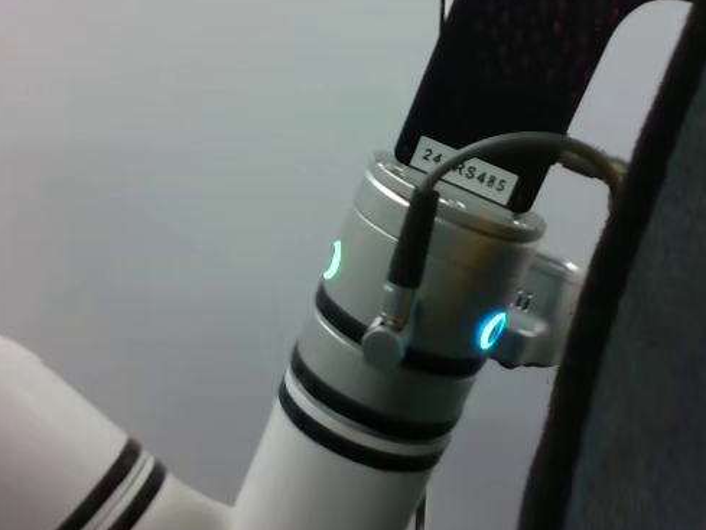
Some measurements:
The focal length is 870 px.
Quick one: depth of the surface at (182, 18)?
579 millimeters.
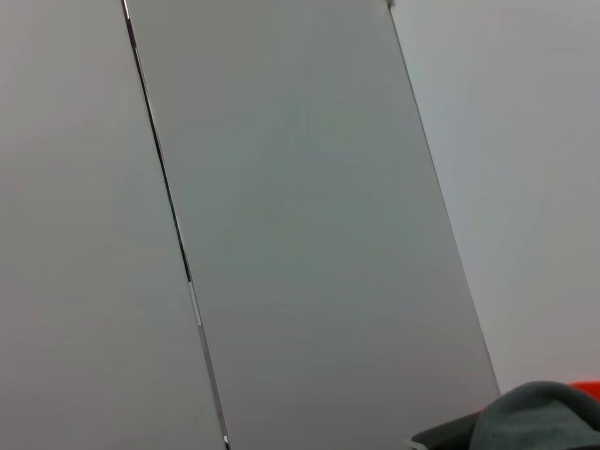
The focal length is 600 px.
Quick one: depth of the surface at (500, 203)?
826 millimeters.
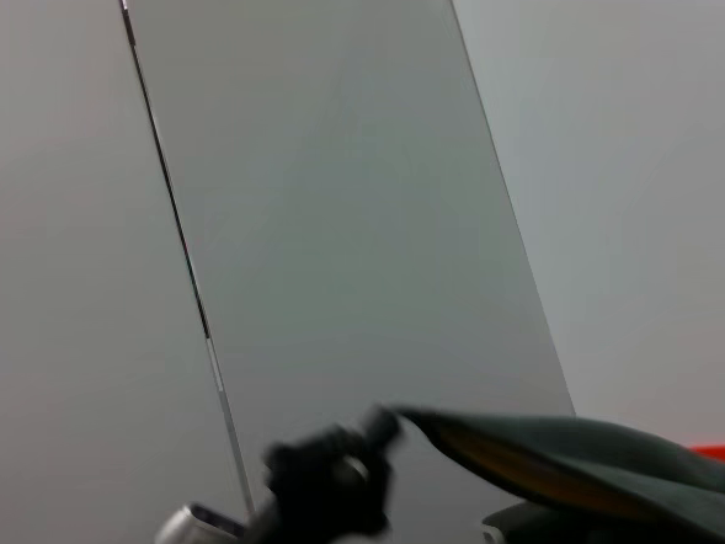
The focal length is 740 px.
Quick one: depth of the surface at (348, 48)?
900 millimeters.
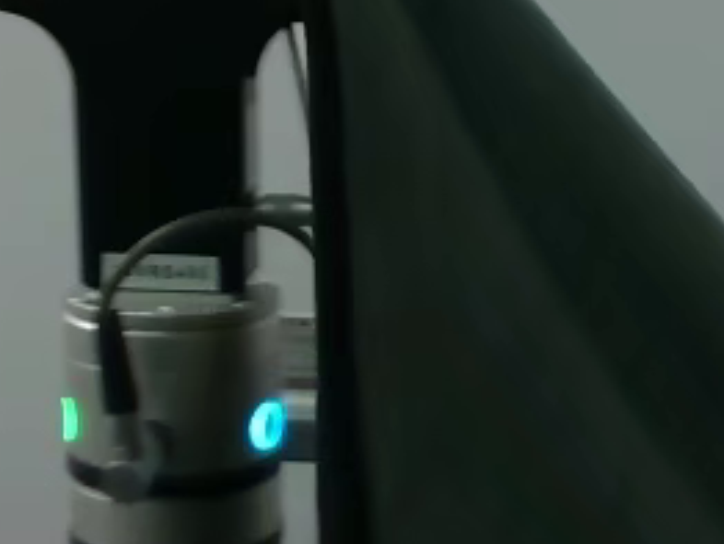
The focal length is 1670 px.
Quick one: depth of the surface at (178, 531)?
438 millimeters.
